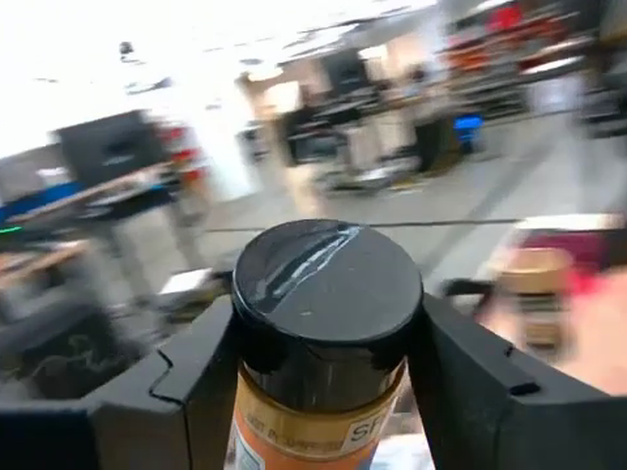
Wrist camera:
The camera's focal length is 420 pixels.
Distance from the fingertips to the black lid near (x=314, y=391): 2.4 cm.
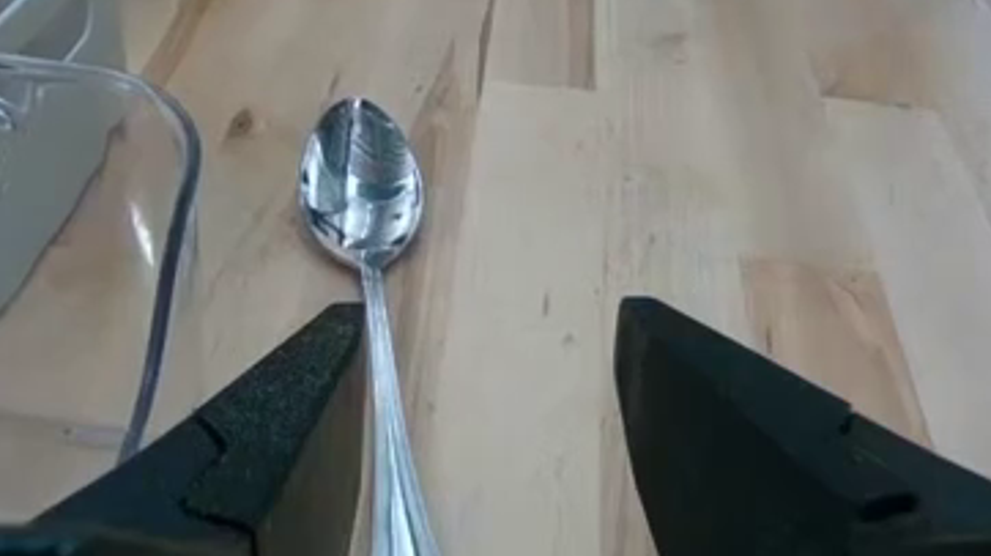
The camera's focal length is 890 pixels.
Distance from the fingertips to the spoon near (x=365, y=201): 16.4 cm.
